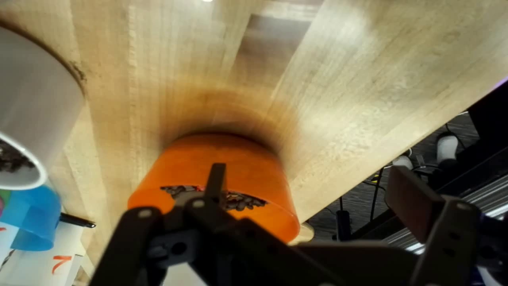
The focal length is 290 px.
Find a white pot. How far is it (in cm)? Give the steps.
Location: (41, 94)
Endpoints: (42, 48), (42, 184)
Apparent span = 184 - 48 = 136 px
True span ≈ 7.3 cm
Depth = focal length × true span / apparent span = 290 × 7.3 / 136 = 15.6 cm
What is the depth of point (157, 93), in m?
0.174
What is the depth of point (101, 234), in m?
0.417
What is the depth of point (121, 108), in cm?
18.8
